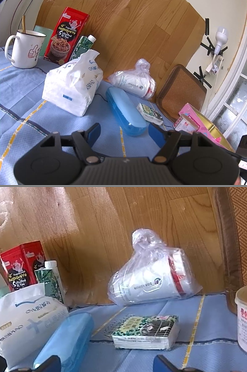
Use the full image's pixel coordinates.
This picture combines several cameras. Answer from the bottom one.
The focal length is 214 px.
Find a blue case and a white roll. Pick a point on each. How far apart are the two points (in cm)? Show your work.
Blue case: at (65, 345), depth ≈ 25.2 cm
White roll: at (151, 279), depth ≈ 37.9 cm
Gap across the image ≈ 16.4 cm
Depth gap = 37.9 − 25.2 = 12.7 cm
Total distance = √(gap across the image² + depth gap²) = √(16.4² + 12.7²) = 20.7 cm
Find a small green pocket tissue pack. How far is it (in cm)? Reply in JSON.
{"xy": [145, 332], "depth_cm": 24.9}
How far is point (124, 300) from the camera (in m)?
0.422
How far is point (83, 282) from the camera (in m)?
0.571
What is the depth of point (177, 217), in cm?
40.7
